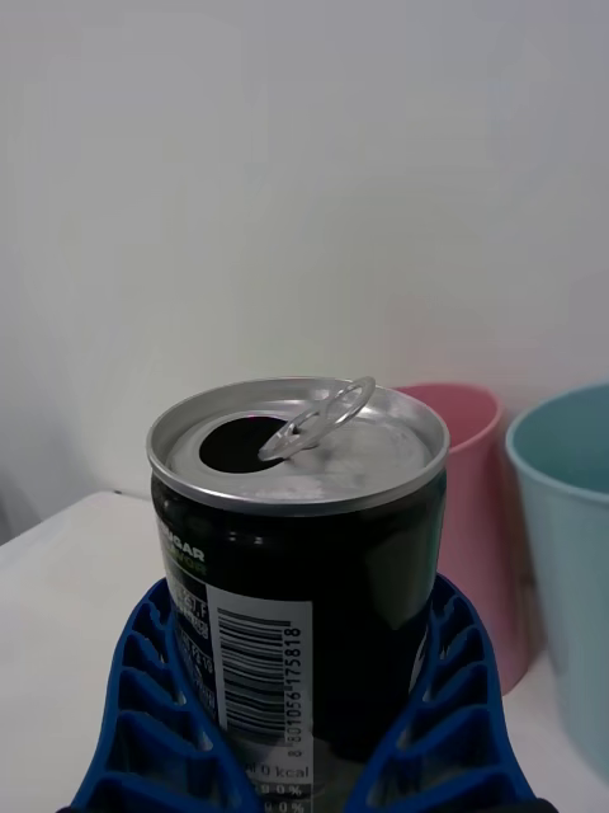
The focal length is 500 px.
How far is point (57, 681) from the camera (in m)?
0.538
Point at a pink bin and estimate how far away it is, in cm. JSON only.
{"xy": [475, 546], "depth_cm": 34.4}
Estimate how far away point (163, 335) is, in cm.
70.5
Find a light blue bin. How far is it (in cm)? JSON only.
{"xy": [561, 459], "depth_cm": 35.0}
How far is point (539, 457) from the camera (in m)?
0.340
